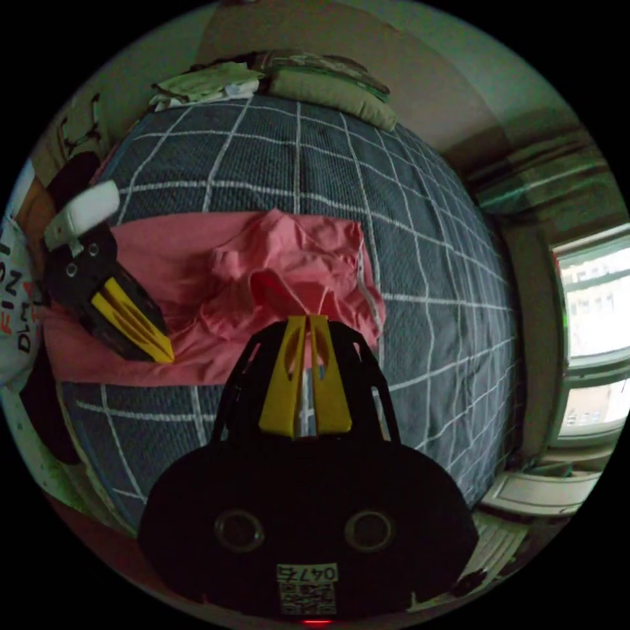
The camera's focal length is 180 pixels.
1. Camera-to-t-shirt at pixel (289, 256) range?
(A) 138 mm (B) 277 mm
(B)
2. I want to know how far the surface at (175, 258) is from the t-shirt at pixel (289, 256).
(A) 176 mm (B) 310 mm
(A)
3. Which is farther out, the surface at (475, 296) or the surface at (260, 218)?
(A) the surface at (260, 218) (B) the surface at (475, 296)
(B)
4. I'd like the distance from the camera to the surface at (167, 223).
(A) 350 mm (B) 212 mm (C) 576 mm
(B)
